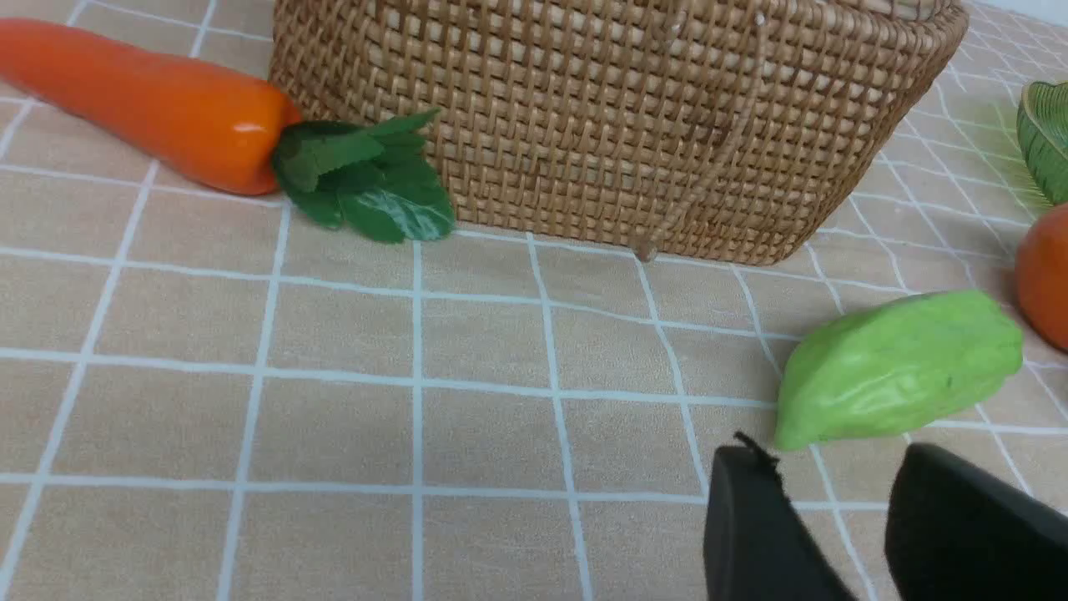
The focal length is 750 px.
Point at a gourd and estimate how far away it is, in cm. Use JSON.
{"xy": [900, 367], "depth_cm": 26.8}
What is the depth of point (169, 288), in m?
0.244
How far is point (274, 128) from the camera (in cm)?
26.6
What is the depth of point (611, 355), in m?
0.281
